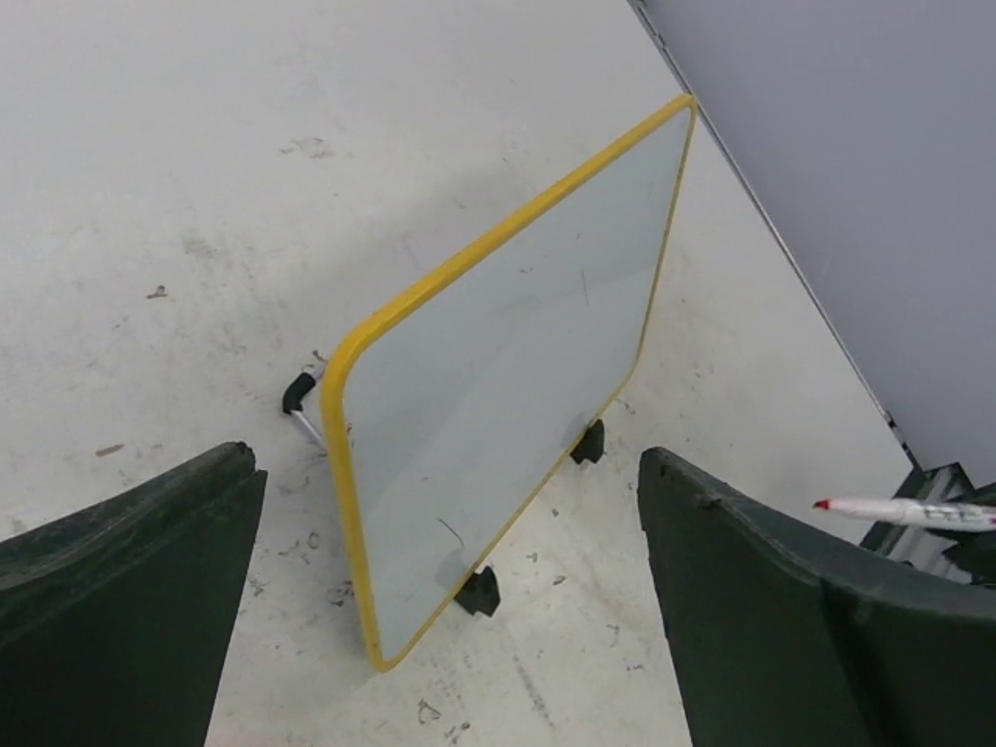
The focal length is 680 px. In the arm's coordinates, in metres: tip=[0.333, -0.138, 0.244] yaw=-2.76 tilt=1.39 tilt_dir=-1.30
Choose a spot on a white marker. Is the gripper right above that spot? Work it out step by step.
White marker: at (959, 517)
Going straight down, the gripper lands at: (210, 599)
Error right in the picture ≈ 0.231 m
Error up in the picture ≈ 0.023 m
Picture right, in the arm's axes = (cos(yaw), sin(yaw)) = (cos(-2.76), sin(-2.76)) = (-0.928, -0.372)
Picture up, in the arm's axes = (-sin(yaw), cos(yaw)) = (0.372, -0.928)
Move = error right × picture right + error up × picture up = 0.231 × (-0.928, -0.372) + 0.023 × (0.372, -0.928) = (-0.206, -0.107) m
New position = tip + move = (0.333, -0.138) + (-0.206, -0.107) = (0.127, -0.245) m
Distance to move = √((-0.206)² + (-0.107)²) = 0.232 m
Lined up (within 0.02 m)? 0.232 ≥ 0.02, so no
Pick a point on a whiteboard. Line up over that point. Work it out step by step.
Whiteboard: at (473, 377)
Going straight down, the gripper lands at: (210, 599)
Error right in the picture ≈ 0.061 m
Error up in the picture ≈ 0.077 m
Picture right, in the arm's axes = (cos(yaw), sin(yaw)) = (cos(-2.76), sin(-2.76)) = (-0.928, -0.372)
Picture up, in the arm's axes = (-sin(yaw), cos(yaw)) = (0.372, -0.928)
Move = error right × picture right + error up × picture up = 0.061 × (-0.928, -0.372) + 0.077 × (0.372, -0.928) = (-0.028, -0.094) m
New position = tip + move = (0.333, -0.138) + (-0.028, -0.094) = (0.305, -0.232) m
Distance to move = √((-0.028)² + (-0.094)²) = 0.098 m
Lined up before the move (within 0.02 m)? 0.098 ≥ 0.02, so no
